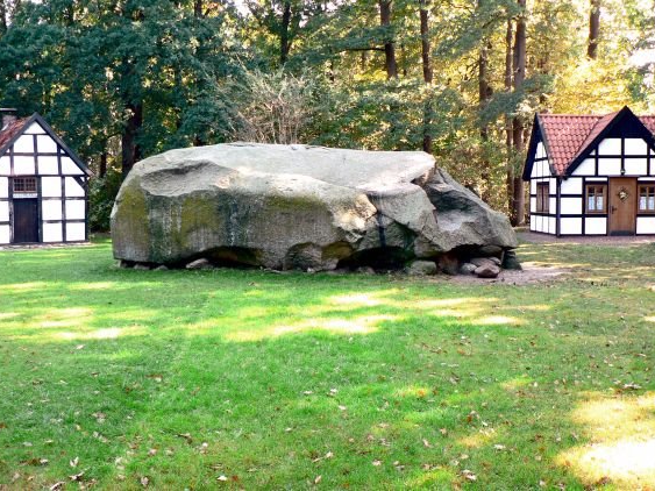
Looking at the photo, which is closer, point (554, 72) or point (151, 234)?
point (151, 234)

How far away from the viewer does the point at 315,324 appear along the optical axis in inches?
411

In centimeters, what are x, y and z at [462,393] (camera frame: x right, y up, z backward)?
(137, -151, -724)

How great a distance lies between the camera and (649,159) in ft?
92.2

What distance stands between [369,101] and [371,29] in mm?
3587

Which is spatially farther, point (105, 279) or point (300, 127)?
point (300, 127)

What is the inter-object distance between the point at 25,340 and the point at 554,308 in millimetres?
8107

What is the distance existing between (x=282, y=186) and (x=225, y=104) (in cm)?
1687

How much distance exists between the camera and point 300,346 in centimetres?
910

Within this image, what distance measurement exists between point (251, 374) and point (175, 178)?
966cm

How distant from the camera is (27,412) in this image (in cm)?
671

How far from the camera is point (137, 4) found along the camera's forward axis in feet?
107

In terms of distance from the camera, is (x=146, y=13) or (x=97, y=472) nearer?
(x=97, y=472)

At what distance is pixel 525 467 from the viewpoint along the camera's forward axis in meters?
5.51

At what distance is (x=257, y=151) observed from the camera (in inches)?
703

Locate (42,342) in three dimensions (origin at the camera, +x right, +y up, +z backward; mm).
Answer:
(-3765, -1283, -9445)

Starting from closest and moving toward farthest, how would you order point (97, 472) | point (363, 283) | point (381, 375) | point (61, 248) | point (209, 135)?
point (97, 472)
point (381, 375)
point (363, 283)
point (61, 248)
point (209, 135)

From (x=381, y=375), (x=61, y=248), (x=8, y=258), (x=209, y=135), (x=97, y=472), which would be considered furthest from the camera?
(x=209, y=135)

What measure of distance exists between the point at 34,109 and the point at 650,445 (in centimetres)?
3279

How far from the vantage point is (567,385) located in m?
7.48

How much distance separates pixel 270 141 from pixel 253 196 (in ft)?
48.5

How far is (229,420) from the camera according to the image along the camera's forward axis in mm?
6586

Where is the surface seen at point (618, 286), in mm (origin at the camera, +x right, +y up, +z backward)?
(5778, -820, -14156)
